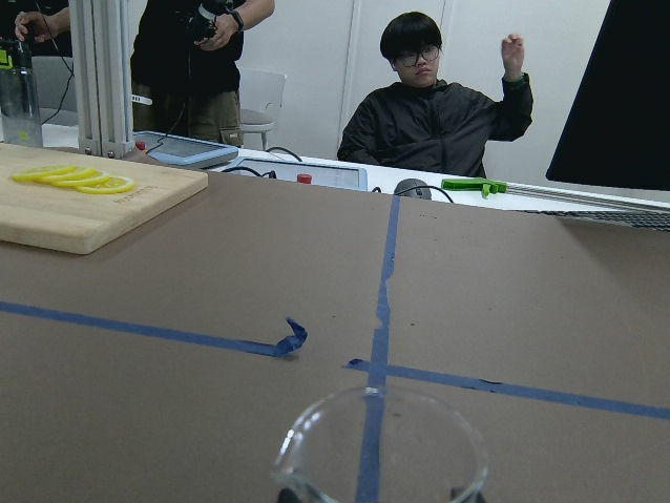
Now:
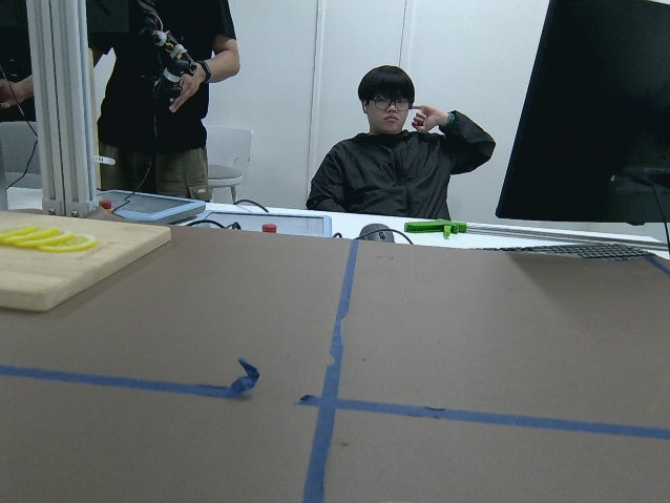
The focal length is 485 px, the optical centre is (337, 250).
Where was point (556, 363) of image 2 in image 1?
[615, 340]
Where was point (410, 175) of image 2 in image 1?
[446, 129]
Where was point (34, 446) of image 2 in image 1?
[80, 396]
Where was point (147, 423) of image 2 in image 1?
[194, 379]
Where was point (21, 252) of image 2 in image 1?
[60, 192]
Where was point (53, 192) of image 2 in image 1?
[89, 131]
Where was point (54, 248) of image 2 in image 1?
[92, 189]
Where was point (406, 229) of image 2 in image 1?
[443, 186]
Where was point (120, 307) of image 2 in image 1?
[160, 254]
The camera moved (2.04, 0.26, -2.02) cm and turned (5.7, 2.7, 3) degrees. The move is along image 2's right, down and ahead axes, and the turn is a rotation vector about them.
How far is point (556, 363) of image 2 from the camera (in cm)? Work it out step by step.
Match in image 1: (615, 340)
Lens distortion: small
Corrected for the turn = (615, 340) rotated by (-5.7, -2.7, -3) degrees = (597, 374)
Parallax in x = 597 − 556 = 41 px
Pixels from centre = 597 − 337 = 260 px
Depth = (focal length × move right − pixels from centre × move ahead) / parallax = (485 × 2.04 − 260 × (-2.02)) / 41 = (989.4 − (-525.2)) / 41 = 1514.6 / 41 = 36.9 cm
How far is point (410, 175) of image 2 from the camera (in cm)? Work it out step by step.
Match in image 1: (446, 129)
Lens distortion: small
Corrected for the turn = (446, 129) rotated by (-5.7, -2.7, -3) degrees = (415, 175)
Parallax in x = 415 − 410 = 5 px, too small to triangulate
Depth ≈ 176.6 cm
